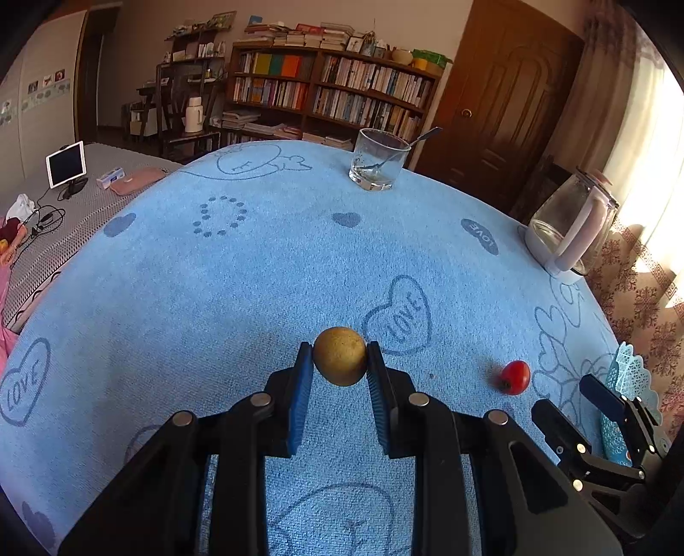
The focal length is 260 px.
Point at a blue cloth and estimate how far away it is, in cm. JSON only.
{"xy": [257, 248], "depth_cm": 21.4}
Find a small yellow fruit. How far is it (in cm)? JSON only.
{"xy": [338, 346], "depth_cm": 11.1}
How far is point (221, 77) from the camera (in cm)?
152.6
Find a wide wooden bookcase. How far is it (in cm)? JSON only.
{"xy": [319, 124], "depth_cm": 171.5}
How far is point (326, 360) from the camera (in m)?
0.111
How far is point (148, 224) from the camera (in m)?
0.192
